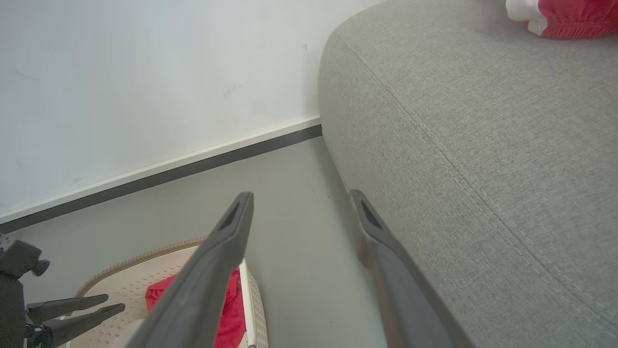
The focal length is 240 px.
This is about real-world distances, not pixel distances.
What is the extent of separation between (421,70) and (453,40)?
4.2 centimetres

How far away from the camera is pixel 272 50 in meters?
0.482

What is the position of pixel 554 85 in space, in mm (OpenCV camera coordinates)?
(173, -62, 159)

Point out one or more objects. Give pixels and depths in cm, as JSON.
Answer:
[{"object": "pale wall", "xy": [145, 73], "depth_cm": 45.5}]

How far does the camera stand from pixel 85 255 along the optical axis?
1.900 ft

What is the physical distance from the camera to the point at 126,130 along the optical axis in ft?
1.718

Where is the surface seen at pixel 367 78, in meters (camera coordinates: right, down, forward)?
(0.068, -0.109, 0.274)

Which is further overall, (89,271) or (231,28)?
(89,271)

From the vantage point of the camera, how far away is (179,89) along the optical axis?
0.492 metres

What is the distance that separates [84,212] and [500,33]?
0.996 metres

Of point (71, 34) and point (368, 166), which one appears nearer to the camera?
point (368, 166)

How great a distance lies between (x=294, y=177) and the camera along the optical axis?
587mm

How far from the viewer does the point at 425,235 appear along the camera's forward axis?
0.188 m

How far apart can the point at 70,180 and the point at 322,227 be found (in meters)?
0.644

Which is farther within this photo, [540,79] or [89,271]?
[89,271]

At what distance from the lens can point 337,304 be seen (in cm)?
39.1

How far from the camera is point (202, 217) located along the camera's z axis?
0.573 metres

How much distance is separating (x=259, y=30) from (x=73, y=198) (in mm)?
654
